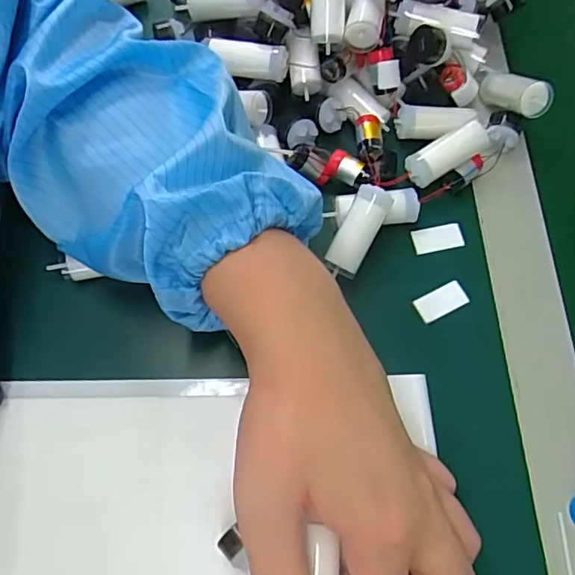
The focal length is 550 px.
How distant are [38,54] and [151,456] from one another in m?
0.20

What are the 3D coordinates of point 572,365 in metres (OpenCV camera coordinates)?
(0.163, 0.045, 0.317)

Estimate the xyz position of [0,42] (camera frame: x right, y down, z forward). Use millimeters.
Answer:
(-124, -106, 240)

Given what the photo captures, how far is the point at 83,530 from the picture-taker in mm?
285

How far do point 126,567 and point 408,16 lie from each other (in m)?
0.35

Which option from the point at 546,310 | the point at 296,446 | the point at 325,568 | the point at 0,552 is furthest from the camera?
the point at 546,310

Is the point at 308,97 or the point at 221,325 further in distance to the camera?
the point at 308,97

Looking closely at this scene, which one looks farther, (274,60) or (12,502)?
(274,60)

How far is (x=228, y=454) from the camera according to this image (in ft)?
0.98

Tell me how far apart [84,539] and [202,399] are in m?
0.09

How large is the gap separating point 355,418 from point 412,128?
201mm

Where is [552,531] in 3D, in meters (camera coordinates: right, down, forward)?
(0.138, 0.127, 0.288)

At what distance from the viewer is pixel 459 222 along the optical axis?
342mm

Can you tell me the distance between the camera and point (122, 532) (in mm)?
286

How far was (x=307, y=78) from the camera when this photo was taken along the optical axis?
1.126 feet

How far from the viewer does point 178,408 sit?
303mm

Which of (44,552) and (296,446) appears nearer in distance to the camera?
(296,446)

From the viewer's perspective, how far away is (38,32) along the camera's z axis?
25.1 centimetres

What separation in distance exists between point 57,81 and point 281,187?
10.9 cm

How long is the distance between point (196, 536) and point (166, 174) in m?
0.18

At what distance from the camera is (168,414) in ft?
0.99

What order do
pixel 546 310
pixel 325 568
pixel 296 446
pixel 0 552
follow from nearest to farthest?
pixel 296 446
pixel 325 568
pixel 0 552
pixel 546 310

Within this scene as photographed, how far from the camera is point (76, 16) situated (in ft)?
0.87
